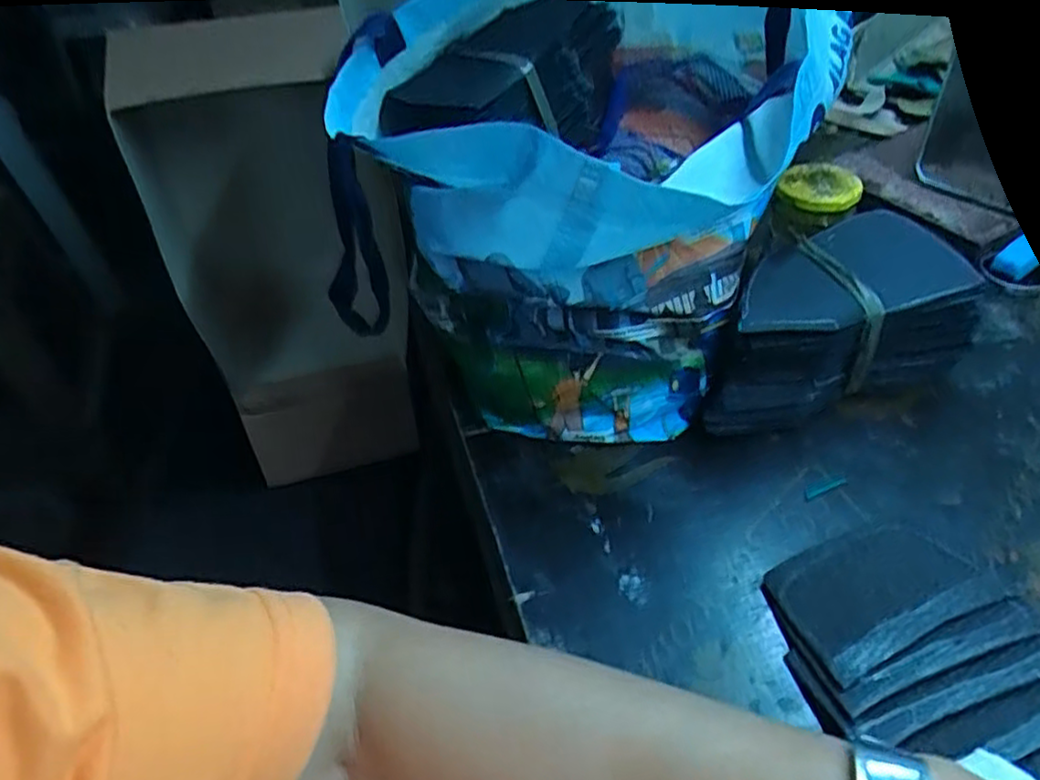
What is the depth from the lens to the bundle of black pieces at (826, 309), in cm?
48.1
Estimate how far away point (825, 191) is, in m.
0.497
